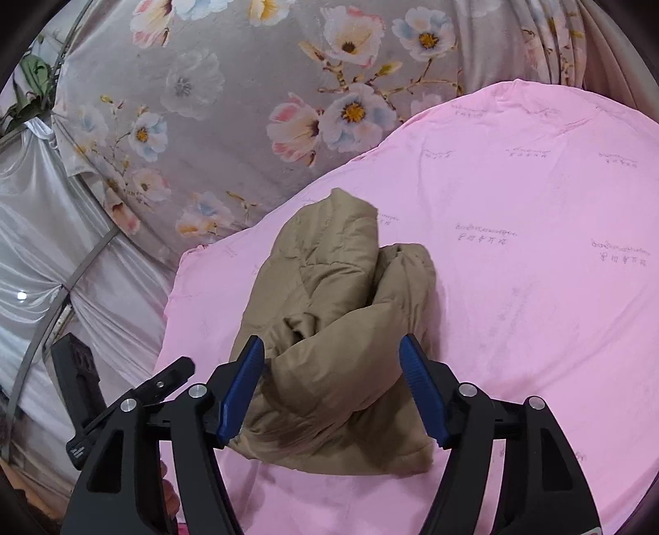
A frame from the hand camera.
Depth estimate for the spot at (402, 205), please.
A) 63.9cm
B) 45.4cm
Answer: B
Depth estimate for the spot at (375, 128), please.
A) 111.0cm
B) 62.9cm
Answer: B
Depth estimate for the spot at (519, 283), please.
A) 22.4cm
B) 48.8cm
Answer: A
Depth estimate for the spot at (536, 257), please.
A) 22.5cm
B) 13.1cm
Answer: A
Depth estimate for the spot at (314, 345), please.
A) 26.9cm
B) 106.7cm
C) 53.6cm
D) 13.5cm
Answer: D
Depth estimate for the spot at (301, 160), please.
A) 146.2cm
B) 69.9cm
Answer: B
